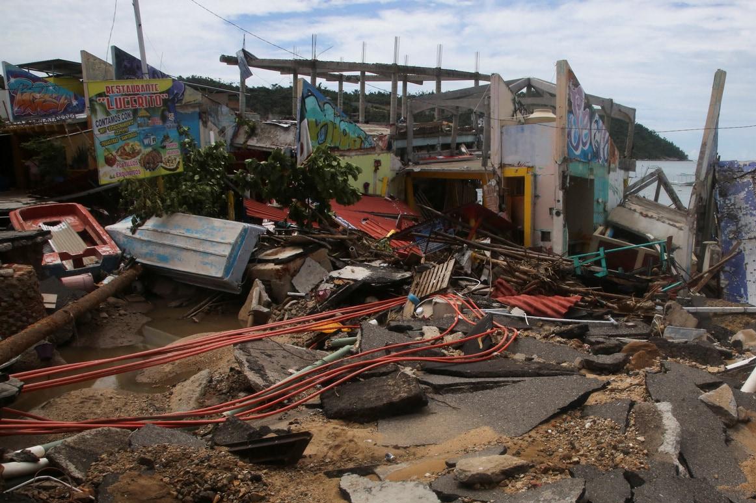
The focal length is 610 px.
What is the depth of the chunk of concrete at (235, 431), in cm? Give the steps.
Edges: (210, 439), (256, 428)
Physical size: about 36.4 cm
Apparent size = sqrt((256 - 210)^2 + (439 - 428)^2) = 47 px
Distance = focal length * physical size / apparent size = 610 * 36.4 / 47 = 472.4 cm
